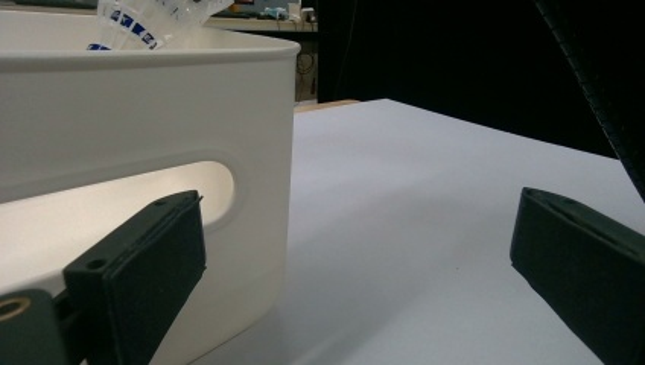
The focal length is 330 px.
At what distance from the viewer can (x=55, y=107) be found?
3.24 inches

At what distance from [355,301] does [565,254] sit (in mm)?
152

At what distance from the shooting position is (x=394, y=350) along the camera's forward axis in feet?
0.59

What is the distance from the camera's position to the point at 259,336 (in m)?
0.18

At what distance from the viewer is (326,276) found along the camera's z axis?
22.9 centimetres

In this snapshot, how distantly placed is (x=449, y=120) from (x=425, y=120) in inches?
1.97

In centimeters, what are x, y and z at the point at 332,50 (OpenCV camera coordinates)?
(4.3, -61.1, 152.8)

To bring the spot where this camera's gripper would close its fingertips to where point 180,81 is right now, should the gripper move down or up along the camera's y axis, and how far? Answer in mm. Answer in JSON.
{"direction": "up", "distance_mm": 39}

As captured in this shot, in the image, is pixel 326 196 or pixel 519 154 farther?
pixel 519 154

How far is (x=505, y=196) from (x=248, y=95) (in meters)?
0.32

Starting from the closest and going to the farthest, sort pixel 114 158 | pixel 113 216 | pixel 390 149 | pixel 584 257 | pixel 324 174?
pixel 584 257
pixel 114 158
pixel 113 216
pixel 324 174
pixel 390 149

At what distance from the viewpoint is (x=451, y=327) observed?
19.6 cm

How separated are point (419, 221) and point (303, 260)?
0.12 metres

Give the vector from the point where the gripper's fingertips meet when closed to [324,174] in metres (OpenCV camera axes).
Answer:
(-0.008, -0.017, 0.262)

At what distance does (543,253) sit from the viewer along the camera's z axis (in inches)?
3.12

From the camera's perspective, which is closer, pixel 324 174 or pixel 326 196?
pixel 326 196

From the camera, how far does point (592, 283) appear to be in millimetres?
67

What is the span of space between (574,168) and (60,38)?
1.900 ft

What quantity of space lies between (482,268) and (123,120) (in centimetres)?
24.6

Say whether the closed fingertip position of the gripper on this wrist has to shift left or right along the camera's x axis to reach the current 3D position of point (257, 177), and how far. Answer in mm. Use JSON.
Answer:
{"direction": "left", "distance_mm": 37}

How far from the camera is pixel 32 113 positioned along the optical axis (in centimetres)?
8.0

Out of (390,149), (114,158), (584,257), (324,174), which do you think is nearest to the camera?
(584,257)

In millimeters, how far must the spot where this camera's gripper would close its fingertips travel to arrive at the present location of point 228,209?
51

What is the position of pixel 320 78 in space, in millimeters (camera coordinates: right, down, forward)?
(-14, -521, 1644)

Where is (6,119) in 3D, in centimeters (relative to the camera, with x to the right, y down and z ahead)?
(-7.4, -1.5, 7.7)

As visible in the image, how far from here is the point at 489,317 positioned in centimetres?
20.5

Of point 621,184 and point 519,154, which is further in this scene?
point 519,154
